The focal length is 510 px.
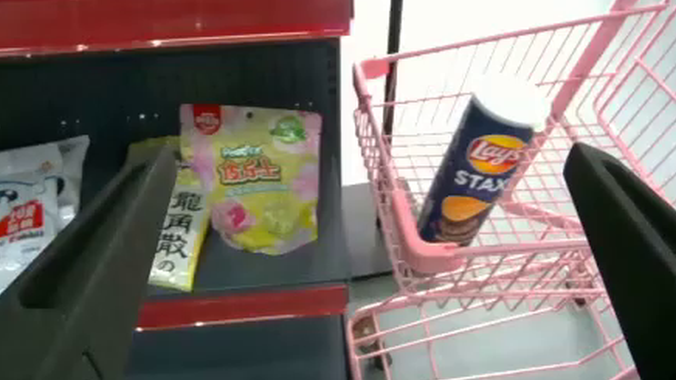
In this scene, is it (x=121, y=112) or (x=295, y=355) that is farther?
(x=295, y=355)

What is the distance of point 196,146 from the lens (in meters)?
0.612

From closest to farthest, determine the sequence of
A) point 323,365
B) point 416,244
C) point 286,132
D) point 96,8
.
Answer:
point 96,8 → point 416,244 → point 286,132 → point 323,365

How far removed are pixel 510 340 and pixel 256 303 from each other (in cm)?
75.2

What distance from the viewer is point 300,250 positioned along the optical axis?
70.3cm

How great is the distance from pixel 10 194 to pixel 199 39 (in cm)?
50.9

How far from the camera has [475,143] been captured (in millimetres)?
456

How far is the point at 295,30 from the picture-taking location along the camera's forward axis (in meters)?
0.361

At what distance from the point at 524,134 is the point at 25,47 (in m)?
0.391

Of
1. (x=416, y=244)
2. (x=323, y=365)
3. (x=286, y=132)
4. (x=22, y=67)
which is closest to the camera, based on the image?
(x=416, y=244)

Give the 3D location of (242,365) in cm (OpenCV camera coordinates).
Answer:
(-18.8, 34.3, 99.9)

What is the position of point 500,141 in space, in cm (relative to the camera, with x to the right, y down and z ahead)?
(14.1, -4.2, 44.6)

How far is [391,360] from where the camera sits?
1.123 meters

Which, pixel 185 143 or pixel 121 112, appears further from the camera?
pixel 121 112

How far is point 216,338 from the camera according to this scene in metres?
1.027

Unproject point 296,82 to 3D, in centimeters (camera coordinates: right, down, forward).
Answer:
(-6.4, -16.4, 77.4)

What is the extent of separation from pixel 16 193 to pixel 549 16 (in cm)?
229.1

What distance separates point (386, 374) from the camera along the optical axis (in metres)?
1.104

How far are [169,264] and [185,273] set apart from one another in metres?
0.024

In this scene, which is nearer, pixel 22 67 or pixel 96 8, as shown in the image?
pixel 96 8

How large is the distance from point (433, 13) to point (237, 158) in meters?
1.978

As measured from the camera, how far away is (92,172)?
2.582 ft

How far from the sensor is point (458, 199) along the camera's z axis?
50.4 centimetres
